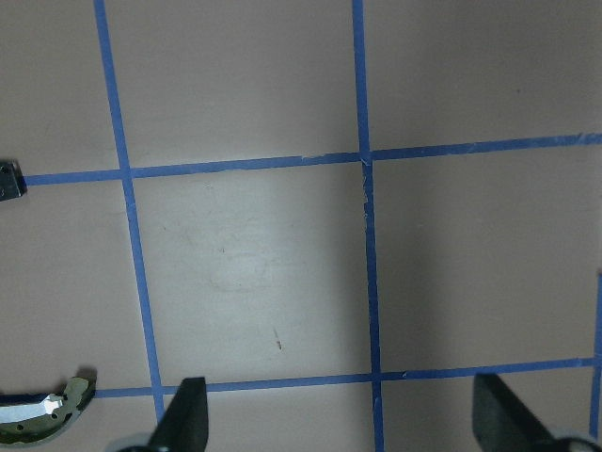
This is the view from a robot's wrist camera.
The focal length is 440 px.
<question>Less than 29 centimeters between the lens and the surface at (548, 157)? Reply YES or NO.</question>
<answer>NO</answer>
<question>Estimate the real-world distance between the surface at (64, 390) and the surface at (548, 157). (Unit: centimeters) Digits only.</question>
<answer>56.8</answer>
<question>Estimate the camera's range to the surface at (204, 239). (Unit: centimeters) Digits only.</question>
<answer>45.0</answer>
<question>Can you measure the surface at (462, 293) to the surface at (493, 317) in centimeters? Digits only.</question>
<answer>4.4</answer>
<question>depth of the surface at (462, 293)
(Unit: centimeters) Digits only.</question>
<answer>46.0</answer>
